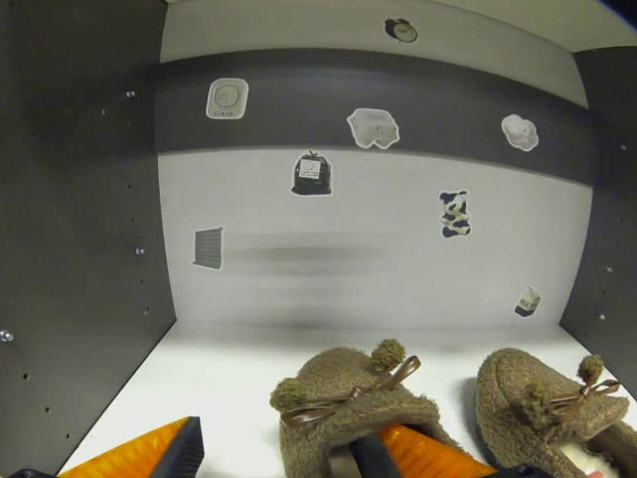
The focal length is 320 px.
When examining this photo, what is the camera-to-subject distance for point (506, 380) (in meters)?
0.17

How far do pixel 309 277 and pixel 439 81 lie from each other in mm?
264

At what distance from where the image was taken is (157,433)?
0.330 ft

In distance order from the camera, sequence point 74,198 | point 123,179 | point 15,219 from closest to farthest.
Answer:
point 15,219
point 74,198
point 123,179

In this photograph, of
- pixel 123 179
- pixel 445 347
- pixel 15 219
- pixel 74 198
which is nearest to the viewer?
pixel 15 219

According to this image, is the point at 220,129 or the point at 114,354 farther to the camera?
the point at 220,129

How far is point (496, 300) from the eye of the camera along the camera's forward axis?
340 millimetres

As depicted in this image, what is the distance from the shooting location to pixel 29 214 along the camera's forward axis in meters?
0.11

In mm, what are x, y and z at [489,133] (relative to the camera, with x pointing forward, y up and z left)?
(274, 125, -176)

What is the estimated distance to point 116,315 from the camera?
0.656ft

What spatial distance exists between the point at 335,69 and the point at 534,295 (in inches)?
14.59

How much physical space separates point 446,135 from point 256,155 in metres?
0.18

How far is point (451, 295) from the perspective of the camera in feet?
1.10

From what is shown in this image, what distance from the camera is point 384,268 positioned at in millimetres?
324

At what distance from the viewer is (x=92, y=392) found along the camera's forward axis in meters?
0.15

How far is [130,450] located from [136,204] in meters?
0.22

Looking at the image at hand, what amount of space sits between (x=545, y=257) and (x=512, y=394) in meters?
0.25

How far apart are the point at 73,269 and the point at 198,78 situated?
22.3cm

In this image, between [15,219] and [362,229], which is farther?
[362,229]

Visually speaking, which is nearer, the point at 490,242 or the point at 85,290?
the point at 85,290

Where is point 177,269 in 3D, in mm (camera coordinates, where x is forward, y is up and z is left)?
(316, -35, 151)

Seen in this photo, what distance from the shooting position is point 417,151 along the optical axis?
0.28 meters

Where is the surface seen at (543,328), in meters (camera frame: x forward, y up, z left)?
(0.345, -0.124, -0.319)
